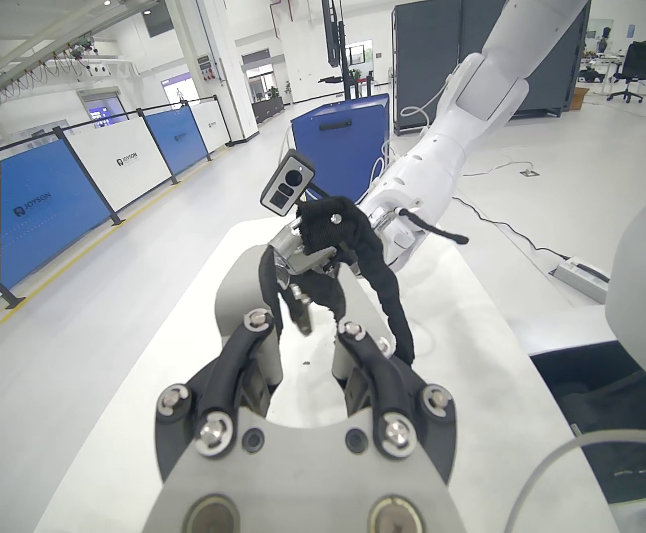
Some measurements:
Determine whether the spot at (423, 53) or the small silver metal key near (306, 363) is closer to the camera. the small silver metal key near (306, 363)
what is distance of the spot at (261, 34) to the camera 533.9 cm
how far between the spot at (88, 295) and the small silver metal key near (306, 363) 228.5 cm
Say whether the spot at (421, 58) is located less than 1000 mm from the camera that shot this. no
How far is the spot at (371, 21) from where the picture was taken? 443.2 cm
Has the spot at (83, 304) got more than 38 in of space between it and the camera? yes
